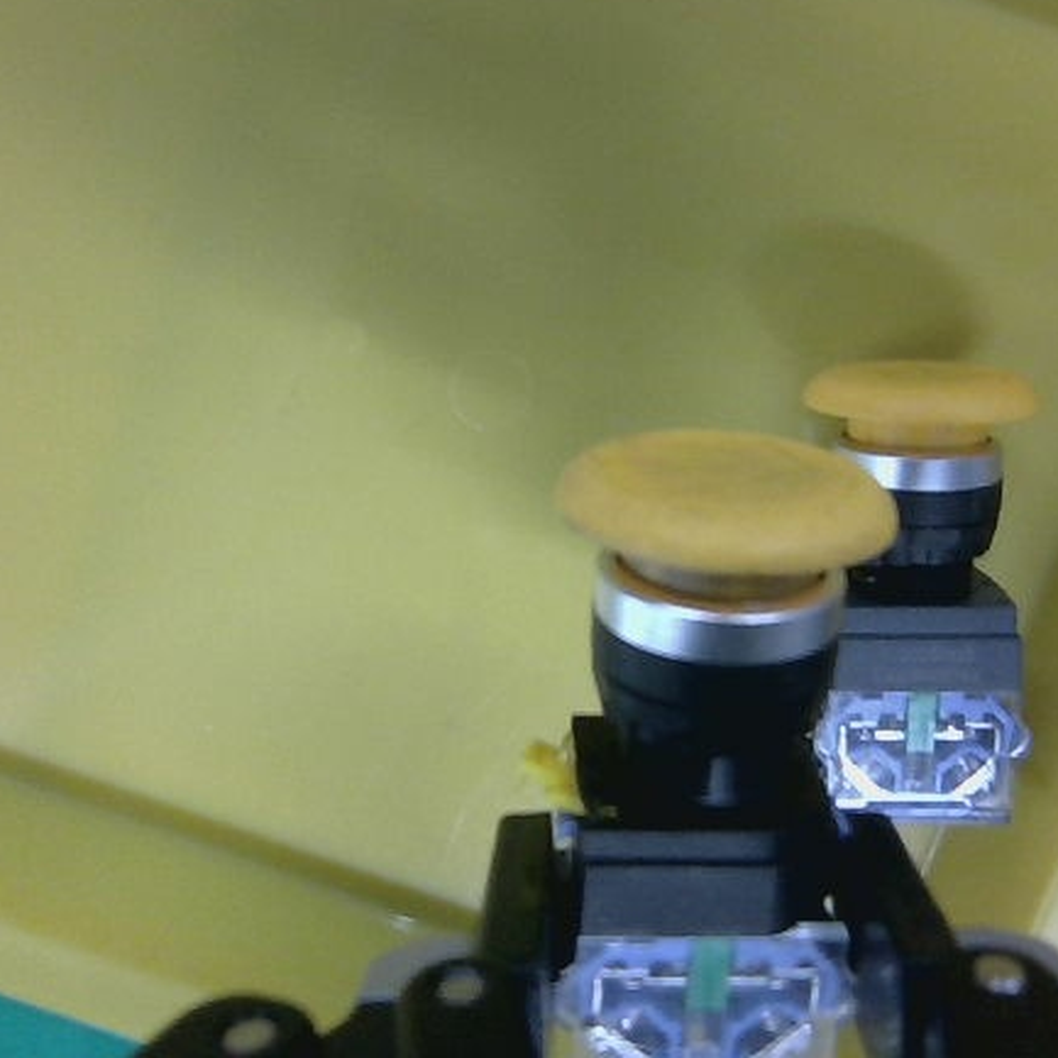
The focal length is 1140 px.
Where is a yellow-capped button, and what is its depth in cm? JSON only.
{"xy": [893, 404], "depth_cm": 18.4}
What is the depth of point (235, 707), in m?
0.230
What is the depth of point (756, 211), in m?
0.213
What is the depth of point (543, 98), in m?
0.211
